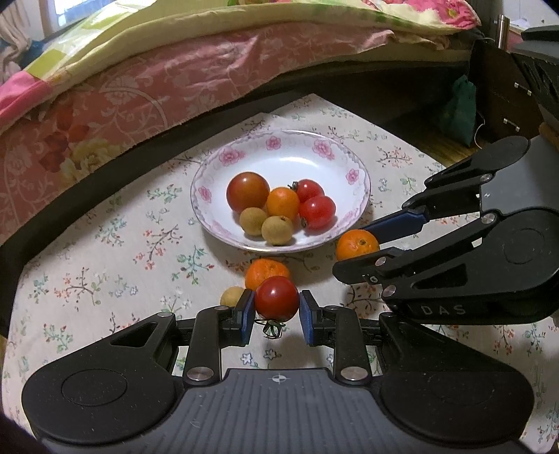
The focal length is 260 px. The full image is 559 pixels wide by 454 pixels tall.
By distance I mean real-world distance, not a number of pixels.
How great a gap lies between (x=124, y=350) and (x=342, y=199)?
23.1cm

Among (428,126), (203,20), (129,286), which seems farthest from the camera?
(428,126)

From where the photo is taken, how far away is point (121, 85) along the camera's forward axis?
0.771 feet

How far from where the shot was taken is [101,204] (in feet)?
0.936

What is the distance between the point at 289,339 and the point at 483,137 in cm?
118.6

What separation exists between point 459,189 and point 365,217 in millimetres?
130

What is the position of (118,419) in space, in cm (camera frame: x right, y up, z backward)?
(-3.4, -4.0, -3.7)

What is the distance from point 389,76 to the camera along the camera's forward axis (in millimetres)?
499

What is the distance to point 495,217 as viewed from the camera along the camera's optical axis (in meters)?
0.081

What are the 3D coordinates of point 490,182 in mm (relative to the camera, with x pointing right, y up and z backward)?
(110, 26, -99)

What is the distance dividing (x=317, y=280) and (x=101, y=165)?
0.934ft

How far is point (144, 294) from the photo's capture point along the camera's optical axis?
21.3 cm

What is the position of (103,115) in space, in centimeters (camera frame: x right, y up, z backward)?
(-20.9, 14.2, -23.9)

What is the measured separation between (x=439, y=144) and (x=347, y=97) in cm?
58.7

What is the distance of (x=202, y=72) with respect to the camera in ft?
0.923

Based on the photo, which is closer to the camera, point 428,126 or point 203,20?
point 203,20

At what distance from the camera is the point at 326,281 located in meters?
0.214

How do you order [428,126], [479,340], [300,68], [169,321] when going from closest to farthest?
[169,321]
[479,340]
[300,68]
[428,126]

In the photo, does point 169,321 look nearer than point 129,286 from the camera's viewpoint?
Yes

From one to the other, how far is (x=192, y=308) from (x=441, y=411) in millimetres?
200

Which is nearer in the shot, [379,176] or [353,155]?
[353,155]

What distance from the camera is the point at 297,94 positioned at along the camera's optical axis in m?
0.386

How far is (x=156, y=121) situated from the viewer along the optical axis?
281mm
